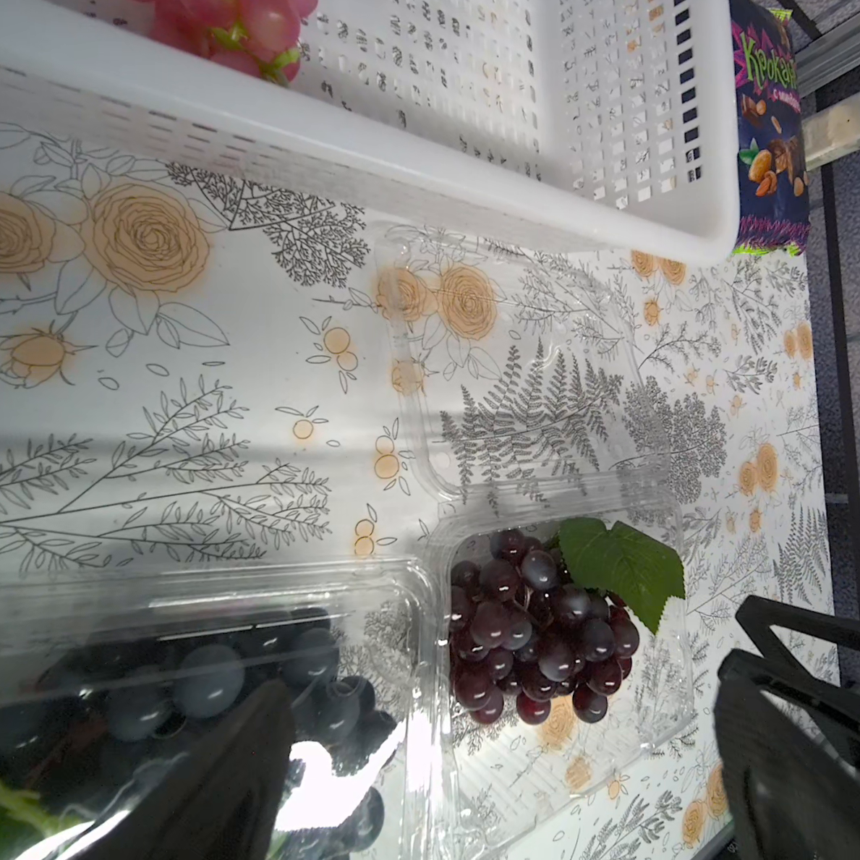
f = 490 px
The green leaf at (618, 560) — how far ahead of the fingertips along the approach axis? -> 5.3 in more.
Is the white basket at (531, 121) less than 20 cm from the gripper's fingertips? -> no
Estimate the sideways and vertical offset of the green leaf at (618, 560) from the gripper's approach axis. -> Shift 2.5 in to the right and 3.4 in down.
